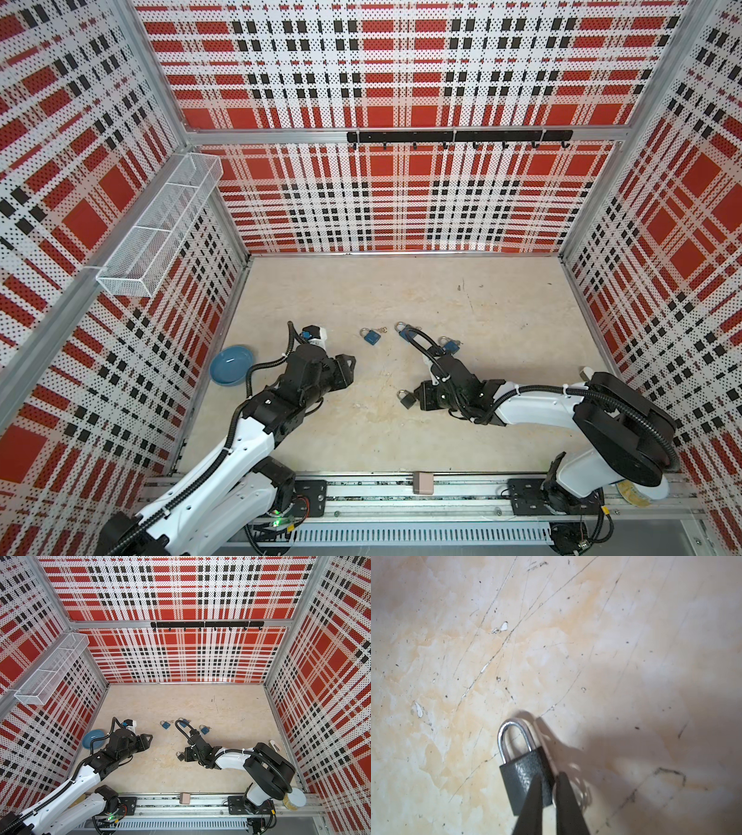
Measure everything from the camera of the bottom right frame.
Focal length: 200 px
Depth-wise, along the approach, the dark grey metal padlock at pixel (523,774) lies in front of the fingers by 1.7cm.
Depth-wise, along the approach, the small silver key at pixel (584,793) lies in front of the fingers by 0.9cm.
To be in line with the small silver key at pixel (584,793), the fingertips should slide 2.2cm right.
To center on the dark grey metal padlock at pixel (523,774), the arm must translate left.
